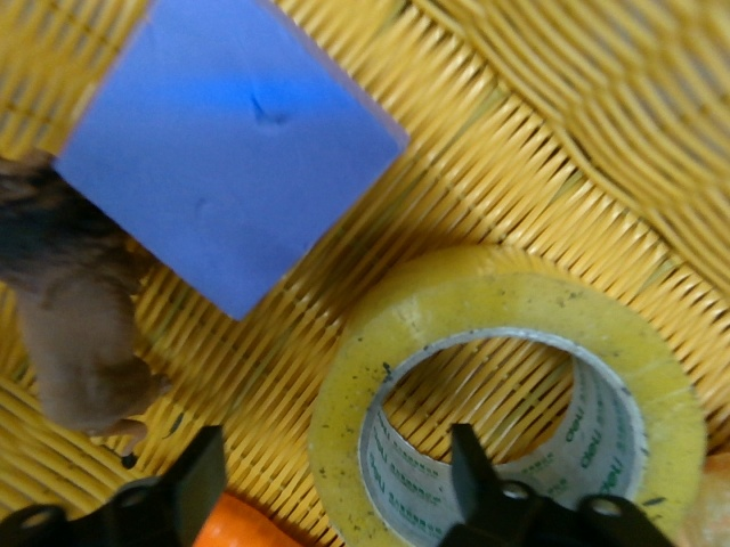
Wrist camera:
Query: Which sits nearest the claw tips: the tape seen at (451,305) or the cube seen at (226,146)?
Result: The tape.
Query: In image space from the wrist cam, does the gripper go up or down toward the brown toy seen at (79,329)?
Result: Up.
Query: The brown toy seen at (79,329): left or right of the hand?
Result: Left.
